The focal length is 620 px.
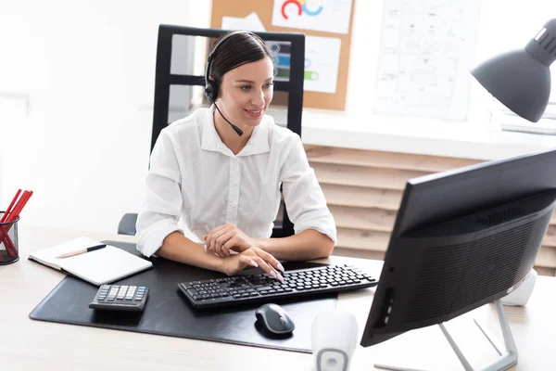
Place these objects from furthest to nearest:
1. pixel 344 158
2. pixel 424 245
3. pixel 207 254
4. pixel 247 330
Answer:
pixel 344 158 → pixel 207 254 → pixel 247 330 → pixel 424 245

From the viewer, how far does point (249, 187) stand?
168 cm

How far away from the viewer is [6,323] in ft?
3.59

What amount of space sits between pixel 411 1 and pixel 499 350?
6.15 ft

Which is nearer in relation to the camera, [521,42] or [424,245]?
[424,245]

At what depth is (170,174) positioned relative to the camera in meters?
1.55

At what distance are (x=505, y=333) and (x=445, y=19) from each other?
1827mm

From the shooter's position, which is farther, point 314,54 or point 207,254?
point 314,54

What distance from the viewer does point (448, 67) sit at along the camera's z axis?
268 centimetres

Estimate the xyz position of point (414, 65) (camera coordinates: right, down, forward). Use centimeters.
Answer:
(60, -52, 270)

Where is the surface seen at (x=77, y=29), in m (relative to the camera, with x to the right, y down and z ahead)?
(-0.84, -0.65, 2.58)

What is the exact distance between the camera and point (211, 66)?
62.0 inches

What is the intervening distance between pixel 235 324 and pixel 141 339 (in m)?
0.17

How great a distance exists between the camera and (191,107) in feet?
6.32

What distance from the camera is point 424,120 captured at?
2.73m

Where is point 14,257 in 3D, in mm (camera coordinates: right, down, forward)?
(-578, 158, 1357)

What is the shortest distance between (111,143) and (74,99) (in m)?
0.24

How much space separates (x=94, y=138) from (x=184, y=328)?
177cm

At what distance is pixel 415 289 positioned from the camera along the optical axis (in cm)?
93

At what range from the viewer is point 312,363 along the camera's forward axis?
1.01 meters

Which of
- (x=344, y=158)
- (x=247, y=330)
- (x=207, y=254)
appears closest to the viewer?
(x=247, y=330)

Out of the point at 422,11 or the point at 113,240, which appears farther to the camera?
the point at 422,11

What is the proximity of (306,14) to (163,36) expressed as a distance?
3.50ft
